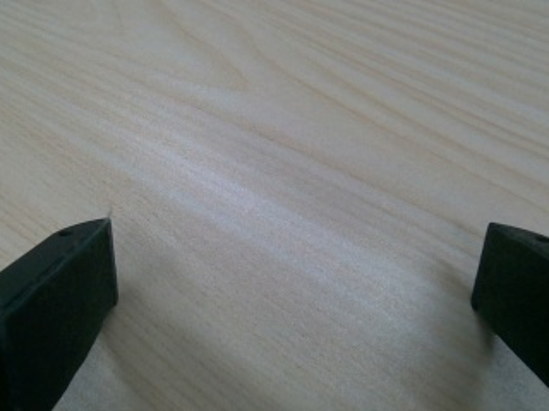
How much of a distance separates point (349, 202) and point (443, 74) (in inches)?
2.60

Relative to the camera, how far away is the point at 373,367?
0.297 feet

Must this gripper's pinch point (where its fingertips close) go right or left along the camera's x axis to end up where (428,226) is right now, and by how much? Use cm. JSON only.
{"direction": "right", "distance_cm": 4.0}

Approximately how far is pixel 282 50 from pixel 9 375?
0.420 feet

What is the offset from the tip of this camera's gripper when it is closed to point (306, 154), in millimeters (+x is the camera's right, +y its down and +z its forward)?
(6, -22, 6)

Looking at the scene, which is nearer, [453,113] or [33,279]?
[33,279]

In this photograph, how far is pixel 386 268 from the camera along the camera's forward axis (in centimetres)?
10.2

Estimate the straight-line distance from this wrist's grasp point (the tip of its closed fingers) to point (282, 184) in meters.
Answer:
0.013

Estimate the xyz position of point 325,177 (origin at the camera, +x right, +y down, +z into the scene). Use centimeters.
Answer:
(1.5, -0.9, 11.5)

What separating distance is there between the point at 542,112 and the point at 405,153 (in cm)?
5.3

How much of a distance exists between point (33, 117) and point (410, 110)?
0.127m

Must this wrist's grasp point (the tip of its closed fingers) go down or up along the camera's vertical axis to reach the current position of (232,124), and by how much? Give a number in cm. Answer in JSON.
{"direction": "up", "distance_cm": 3.3}

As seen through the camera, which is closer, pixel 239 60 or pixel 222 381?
pixel 222 381

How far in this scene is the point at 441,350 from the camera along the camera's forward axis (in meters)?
0.093

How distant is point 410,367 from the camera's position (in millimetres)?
91

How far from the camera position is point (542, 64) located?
0.141 m

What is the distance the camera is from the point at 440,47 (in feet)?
0.472

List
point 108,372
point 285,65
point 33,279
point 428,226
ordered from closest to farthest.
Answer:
1. point 33,279
2. point 108,372
3. point 428,226
4. point 285,65

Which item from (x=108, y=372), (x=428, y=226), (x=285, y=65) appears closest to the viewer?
(x=108, y=372)

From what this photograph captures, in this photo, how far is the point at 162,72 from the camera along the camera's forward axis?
0.132 meters

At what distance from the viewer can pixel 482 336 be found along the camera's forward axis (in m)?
0.095

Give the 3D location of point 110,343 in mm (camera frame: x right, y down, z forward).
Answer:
(-41, 34, 90)

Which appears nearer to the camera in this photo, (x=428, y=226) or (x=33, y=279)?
(x=33, y=279)

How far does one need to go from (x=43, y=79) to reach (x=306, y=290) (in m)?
0.117

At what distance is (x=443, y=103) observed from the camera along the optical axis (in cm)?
13.1

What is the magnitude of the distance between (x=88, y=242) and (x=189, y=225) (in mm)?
38

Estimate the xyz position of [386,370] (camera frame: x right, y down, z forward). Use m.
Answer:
(0.027, 0.040, 0.090)
